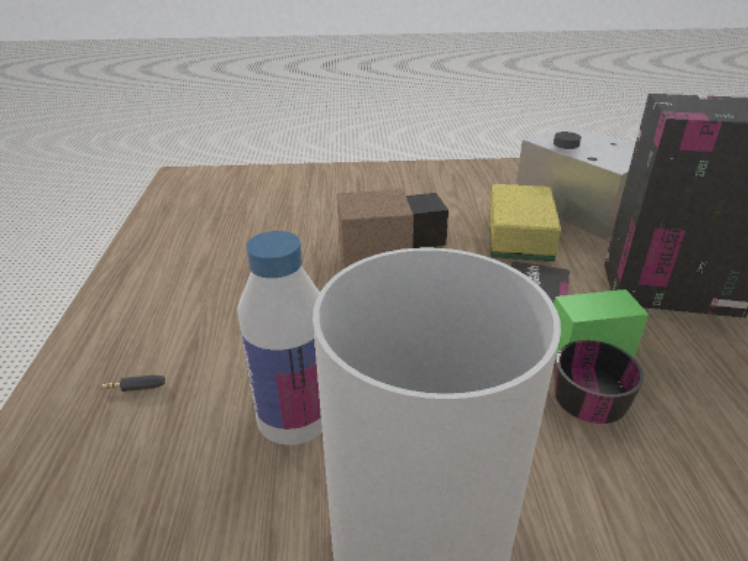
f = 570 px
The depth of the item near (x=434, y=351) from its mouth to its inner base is 15.6 cm.
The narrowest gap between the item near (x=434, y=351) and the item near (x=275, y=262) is 5.1 cm.
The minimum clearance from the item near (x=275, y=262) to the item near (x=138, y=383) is 7.6 cm.
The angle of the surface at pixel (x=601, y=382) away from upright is 90 deg.
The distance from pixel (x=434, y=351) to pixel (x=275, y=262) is 9.7 cm.
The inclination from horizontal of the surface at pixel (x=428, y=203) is 1 deg.
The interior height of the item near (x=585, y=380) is 2.3 cm.
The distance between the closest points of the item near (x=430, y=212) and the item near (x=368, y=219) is 0.5 cm.
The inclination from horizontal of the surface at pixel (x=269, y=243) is 0 deg.
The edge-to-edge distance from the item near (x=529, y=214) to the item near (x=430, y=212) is 4.4 cm.
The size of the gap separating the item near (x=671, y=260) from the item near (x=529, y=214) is 4.5 cm.
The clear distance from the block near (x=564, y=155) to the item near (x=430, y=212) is 11.9 cm.
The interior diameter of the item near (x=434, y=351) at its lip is 9.1 cm.
